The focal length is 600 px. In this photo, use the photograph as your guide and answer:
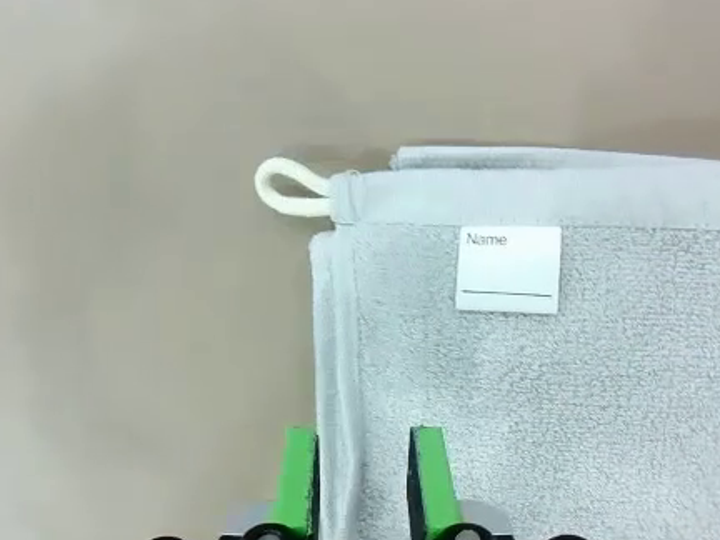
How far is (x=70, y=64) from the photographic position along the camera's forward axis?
0.866 feet

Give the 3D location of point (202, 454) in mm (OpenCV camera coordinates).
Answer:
(-68, 79, 245)

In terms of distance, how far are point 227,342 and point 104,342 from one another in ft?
0.23

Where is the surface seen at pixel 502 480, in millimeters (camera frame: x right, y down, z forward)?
(48, 69, 188)

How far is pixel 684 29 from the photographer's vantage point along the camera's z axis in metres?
0.17

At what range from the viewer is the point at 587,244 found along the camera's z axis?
0.18m

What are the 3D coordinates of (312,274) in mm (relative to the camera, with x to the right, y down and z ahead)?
(-16, 1, 209)

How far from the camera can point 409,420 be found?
197mm

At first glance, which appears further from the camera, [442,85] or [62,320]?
[62,320]

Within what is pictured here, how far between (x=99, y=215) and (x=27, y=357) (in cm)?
9.5

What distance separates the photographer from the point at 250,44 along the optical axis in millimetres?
227

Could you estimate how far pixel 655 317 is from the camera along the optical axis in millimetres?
170

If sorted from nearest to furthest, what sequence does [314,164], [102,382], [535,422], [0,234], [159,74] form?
[535,422]
[314,164]
[159,74]
[102,382]
[0,234]

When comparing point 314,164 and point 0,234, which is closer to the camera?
point 314,164

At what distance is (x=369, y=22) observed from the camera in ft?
0.68

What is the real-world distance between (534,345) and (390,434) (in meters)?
0.06

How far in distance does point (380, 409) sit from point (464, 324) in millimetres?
41

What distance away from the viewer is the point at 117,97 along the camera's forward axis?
9.95 inches

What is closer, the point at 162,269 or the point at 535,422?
the point at 535,422

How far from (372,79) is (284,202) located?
0.181 ft

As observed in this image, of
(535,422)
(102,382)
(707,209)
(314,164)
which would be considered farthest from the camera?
(102,382)

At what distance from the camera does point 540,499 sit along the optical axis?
0.18 meters

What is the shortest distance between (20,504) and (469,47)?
33.7 centimetres
